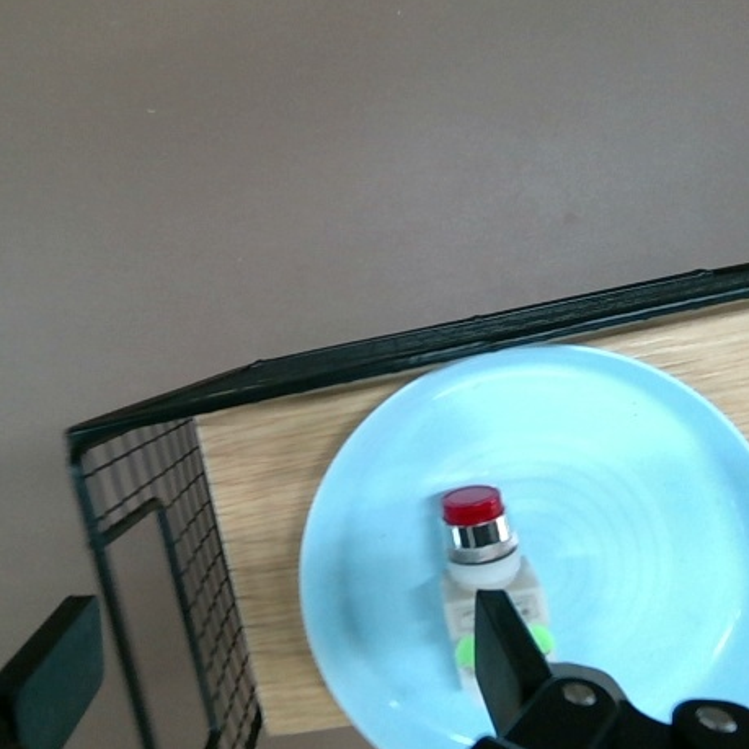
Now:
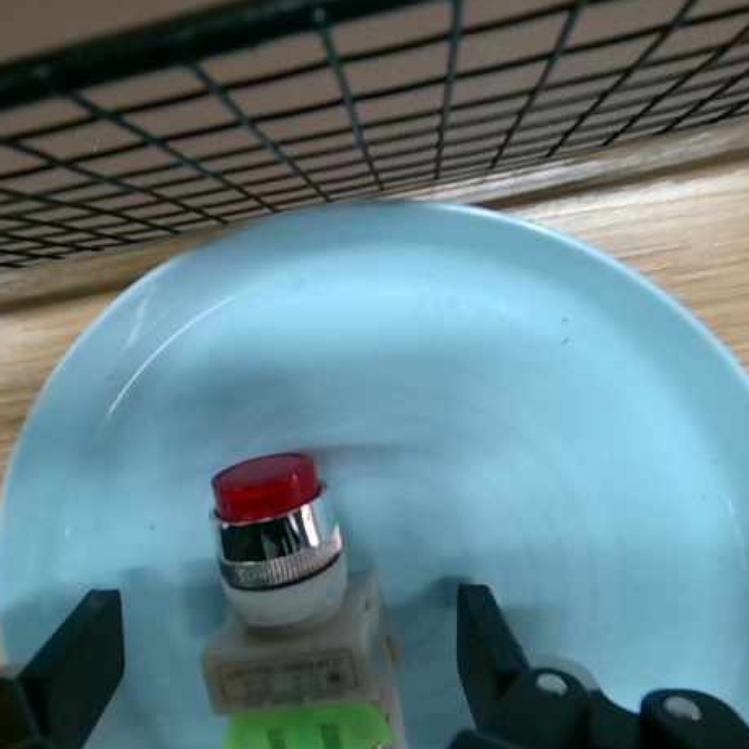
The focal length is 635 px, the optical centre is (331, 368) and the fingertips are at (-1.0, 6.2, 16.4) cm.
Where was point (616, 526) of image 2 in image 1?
[669, 525]
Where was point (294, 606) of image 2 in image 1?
[494, 574]
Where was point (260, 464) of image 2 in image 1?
[467, 492]
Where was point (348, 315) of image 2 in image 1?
[508, 403]
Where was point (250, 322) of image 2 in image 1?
[449, 409]
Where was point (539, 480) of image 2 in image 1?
[622, 498]
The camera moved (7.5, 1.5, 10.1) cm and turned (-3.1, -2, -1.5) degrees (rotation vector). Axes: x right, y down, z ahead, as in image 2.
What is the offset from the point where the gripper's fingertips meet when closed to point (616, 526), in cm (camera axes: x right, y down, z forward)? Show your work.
In image 1: (669, 525)
Lens distortion: small
With the camera's turn undone = (669, 525) rotated by (3.1, 2, 1.5) degrees = (690, 501)
Parallax in x = 690 − 616 = 74 px
Pixels from centre = 690 − 331 = 359 px
Depth = (focal length × move right − pixels from centre × move ahead) ÷ parallax = (635 × 7.5 − 359 × 10.1) ÷ 74 = (4762.5 − 3625.9) ÷ 74 = 1136.6 ÷ 74 = 15.4 cm
Right of the camera = (x − centre x) × depth ÷ focal length = (616 − 331) × 15.4 ÷ 635 = 6.9 cm
Down from the camera = (y − centre y) × depth ÷ focal length = (526 − 368) × 15.4 ÷ 635 = 3.8 cm
Offset = (right, down, depth) − fingertips = (6.9, 3.8, 15.4) − (-1.0, 6.2, 16.4) = (7.9, -2.4, -1.0) cm
Would the fingertips close on that exact spot? no
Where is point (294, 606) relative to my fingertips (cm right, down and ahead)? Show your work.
In image 1: (494, 574)
Lens distortion: small
With the camera's turn undone = (494, 574) rotated by (3.1, 2, 1.5) degrees = (510, 543)
Parallax in x = 510 − 294 = 216 px
Pixels from centre = 510 − 331 = 179 px
Depth = (focal length × move right − pixels from centre × move ahead) ÷ parallax = (635 × 7.5 − 179 × 10.1) ÷ 216 = (4762.5 − 1807.9) ÷ 216 = 2954.6 ÷ 216 = 13.7 cm
Right of the camera = (x − centre x) × depth ÷ focal length = (294 − 331) × 13.7 ÷ 635 = -0.8 cm
Down from the camera = (y − centre y) × depth ÷ focal length = (606 − 368) × 13.7 ÷ 635 = 5.1 cm
Offset = (right, down, depth) − fingertips = (-0.8, 5.1, 13.7) − (-1.0, 6.2, 16.4) = (0.2, -1.1, -2.7) cm
Would the fingertips close on that exact spot? maybe
